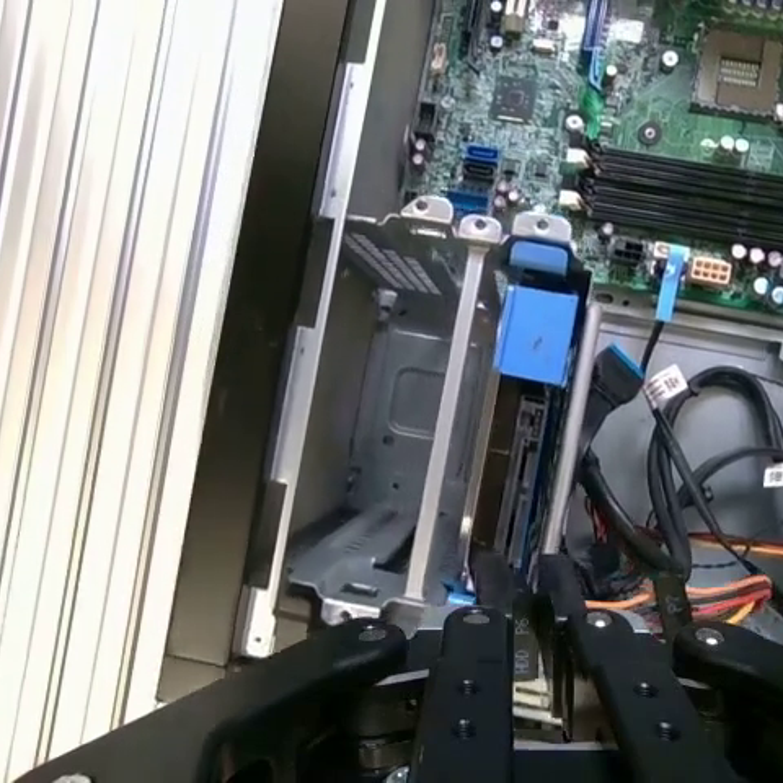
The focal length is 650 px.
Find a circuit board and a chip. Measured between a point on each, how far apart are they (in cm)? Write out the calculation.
Circuit board: at (506, 85), depth ≈ 33.0 cm
Chip: at (739, 66), depth ≈ 32.2 cm
Difference in the image plane ≈ 11.8 cm
Depth difference = 33.0 - 32.2 = 0.8 cm
Distance = sqrt(difference in the image plane^2 + depth difference^2) = sqrt(11.8^2 + 0.8^2) = 11.8 cm
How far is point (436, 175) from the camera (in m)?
0.33
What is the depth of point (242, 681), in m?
0.10
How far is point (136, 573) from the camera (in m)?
0.36
